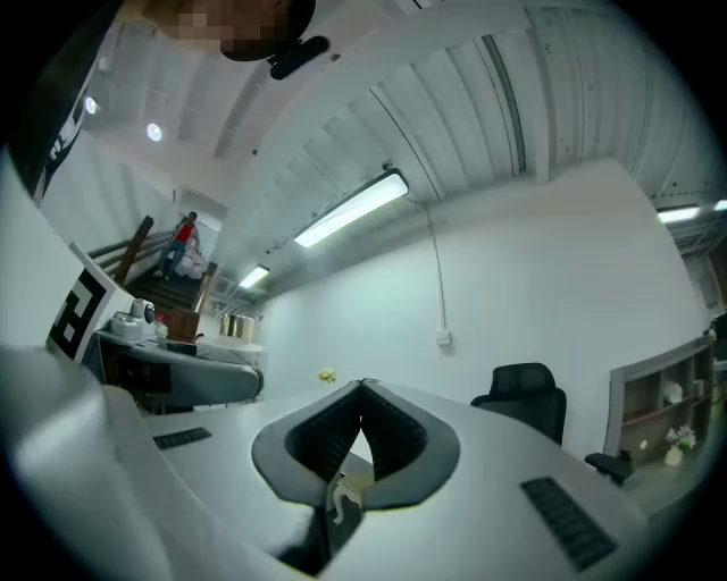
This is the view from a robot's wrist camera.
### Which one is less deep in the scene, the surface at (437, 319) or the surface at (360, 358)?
the surface at (437, 319)

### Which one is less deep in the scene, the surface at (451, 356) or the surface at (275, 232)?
the surface at (451, 356)

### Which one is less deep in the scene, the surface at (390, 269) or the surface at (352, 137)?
the surface at (352, 137)

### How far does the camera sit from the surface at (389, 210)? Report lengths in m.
1.45 metres

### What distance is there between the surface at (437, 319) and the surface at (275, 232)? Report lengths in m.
1.75 metres

